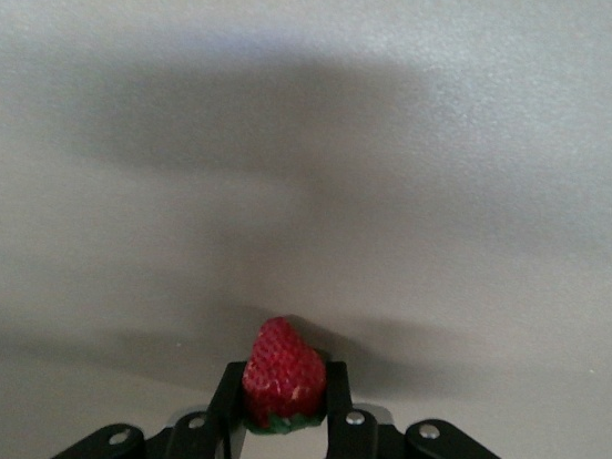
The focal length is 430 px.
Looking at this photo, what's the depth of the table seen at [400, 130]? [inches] 5.1 inches
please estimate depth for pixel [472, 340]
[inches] 5.8 inches
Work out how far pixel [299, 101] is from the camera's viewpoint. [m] 0.129 metres
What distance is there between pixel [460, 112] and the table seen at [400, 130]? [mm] 18 millimetres
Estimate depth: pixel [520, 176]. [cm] 13.0 centimetres
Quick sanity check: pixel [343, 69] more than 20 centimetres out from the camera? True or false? false
